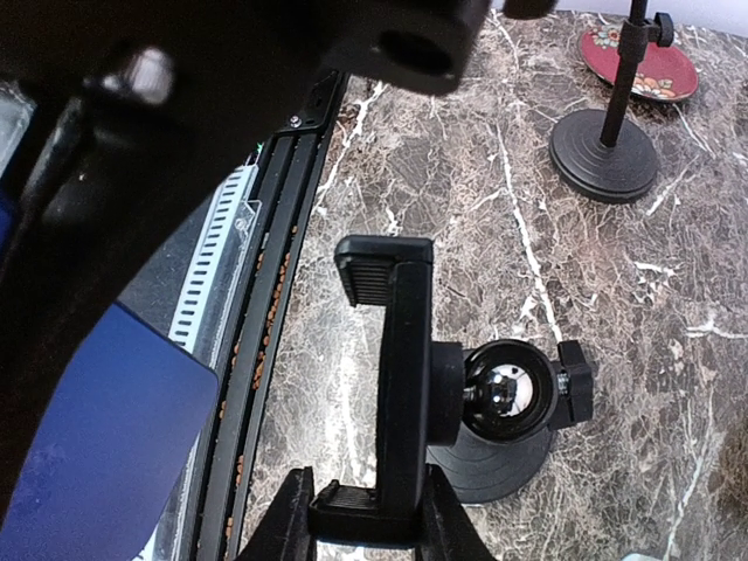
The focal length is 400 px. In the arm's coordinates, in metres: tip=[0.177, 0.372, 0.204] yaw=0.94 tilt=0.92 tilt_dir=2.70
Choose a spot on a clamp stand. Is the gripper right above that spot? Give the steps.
Clamp stand: pixel (611, 166)
Spot straight below the gripper: (364, 484)
Gap right in the image ~ 0.187 m
Gap up in the image ~ 0.231 m
Image right, in the arm's axes = (cos(yaw), sin(yaw)) = (cos(0.94), sin(0.94)) = (0.590, 0.808)
Image up, in the arm's axes = (-sin(yaw), cos(yaw)) = (-0.808, 0.590)
Move = gap right * image right + gap up * image up = 0.187 * (0.590, 0.808) + 0.231 * (-0.808, 0.590) = (-0.076, 0.287) m
New position = tip + move = (0.177, 0.372) + (-0.076, 0.287) = (0.101, 0.659) m
Length of the move = sqrt((-0.076)**2 + 0.287**2) = 0.297 m
Lined up (within 0.02 m)? 0.297 >= 0.02, so no
